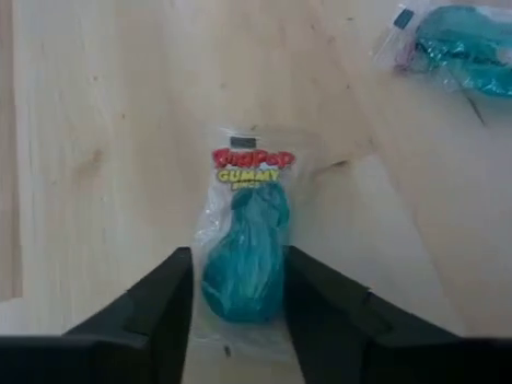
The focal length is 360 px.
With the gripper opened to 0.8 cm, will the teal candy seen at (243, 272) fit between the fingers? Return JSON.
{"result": false}
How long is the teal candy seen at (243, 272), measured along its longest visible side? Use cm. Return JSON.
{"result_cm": 3.6}
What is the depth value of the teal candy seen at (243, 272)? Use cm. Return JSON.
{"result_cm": 9.3}
